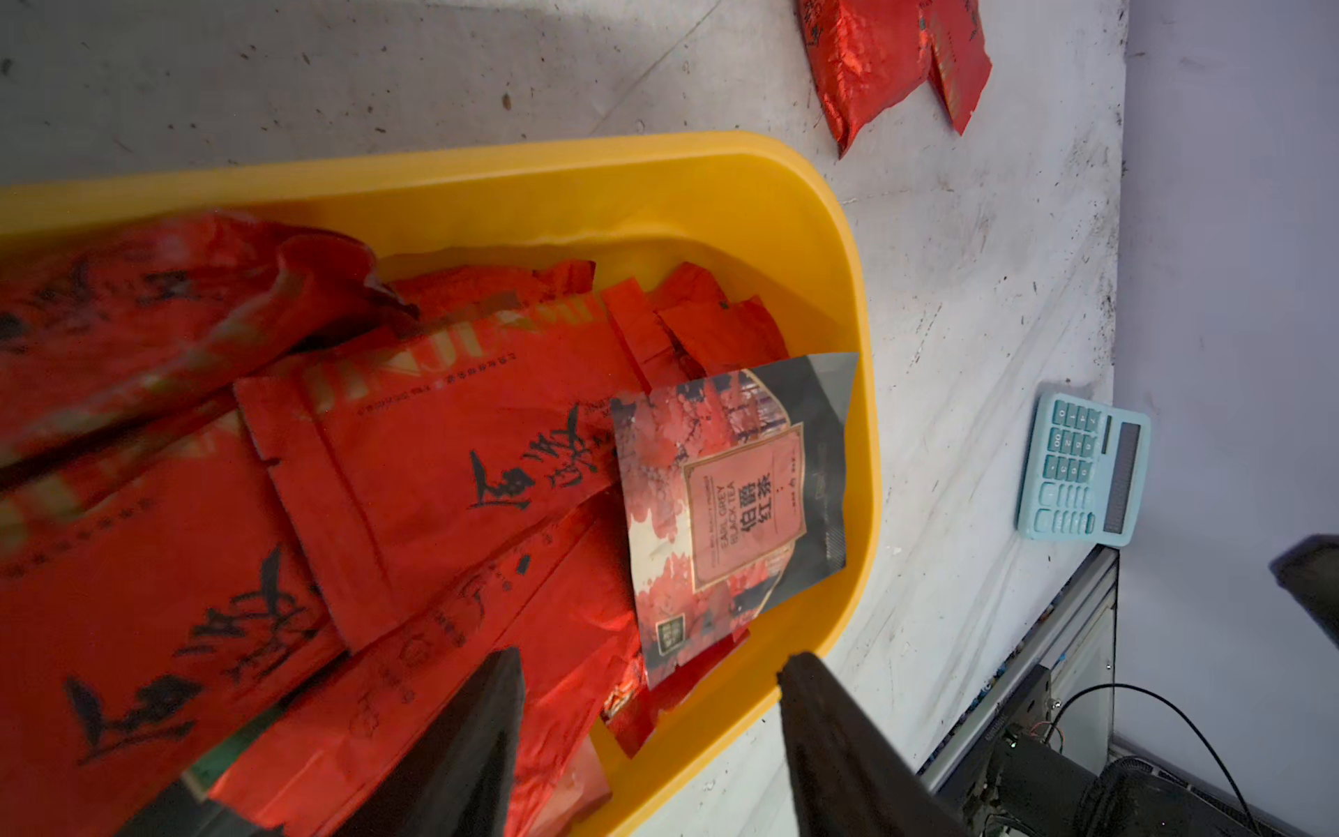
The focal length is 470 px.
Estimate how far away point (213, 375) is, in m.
0.079
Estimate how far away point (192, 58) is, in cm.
11.5
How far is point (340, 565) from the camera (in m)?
0.091
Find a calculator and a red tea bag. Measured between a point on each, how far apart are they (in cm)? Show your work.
Calculator: at (1085, 472), depth ≈ 42.2 cm
Red tea bag: at (169, 626), depth ≈ 7.8 cm
Difference across the image ≈ 46.6 cm
Depth difference = 42.2 - 7.8 = 34.4 cm
Distance = √(difference across the image² + depth difference²) = √(46.6² + 34.4²) = 57.9 cm
